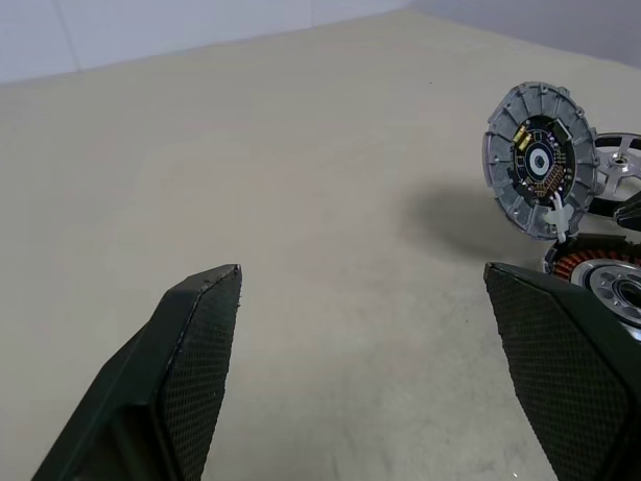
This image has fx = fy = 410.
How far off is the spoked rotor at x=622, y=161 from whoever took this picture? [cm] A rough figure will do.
29

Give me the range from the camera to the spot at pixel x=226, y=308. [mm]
90

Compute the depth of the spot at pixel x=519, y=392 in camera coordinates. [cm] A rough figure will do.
9

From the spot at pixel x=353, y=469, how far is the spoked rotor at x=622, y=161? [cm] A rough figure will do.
28

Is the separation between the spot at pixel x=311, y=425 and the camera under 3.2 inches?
No

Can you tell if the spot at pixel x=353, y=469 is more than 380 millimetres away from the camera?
No

